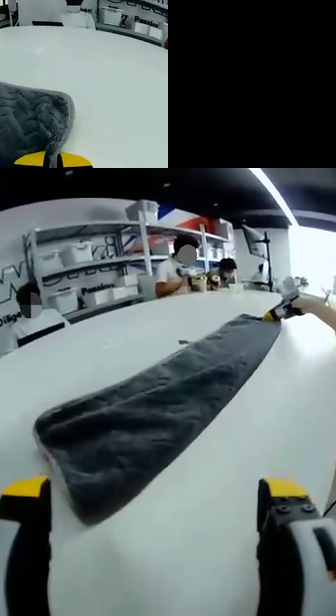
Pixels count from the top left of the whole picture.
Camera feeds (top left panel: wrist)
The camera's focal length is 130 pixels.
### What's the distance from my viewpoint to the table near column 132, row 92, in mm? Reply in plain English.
The distance from the camera to the table near column 132, row 92 is 241 millimetres.

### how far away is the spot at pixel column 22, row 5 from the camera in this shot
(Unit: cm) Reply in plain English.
The range from the camera to the spot at pixel column 22, row 5 is 213.9 centimetres.

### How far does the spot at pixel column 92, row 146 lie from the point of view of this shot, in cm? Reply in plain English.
The z-distance from the camera to the spot at pixel column 92, row 146 is 13.7 centimetres.

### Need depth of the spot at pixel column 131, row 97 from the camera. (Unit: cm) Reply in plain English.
The spot at pixel column 131, row 97 has a depth from the camera of 22.9 centimetres.

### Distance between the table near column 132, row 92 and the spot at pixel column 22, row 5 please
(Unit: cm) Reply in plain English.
The Euclidean distance from the table near column 132, row 92 to the spot at pixel column 22, row 5 measures 286.0 centimetres.

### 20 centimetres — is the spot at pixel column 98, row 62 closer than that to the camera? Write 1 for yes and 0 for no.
0

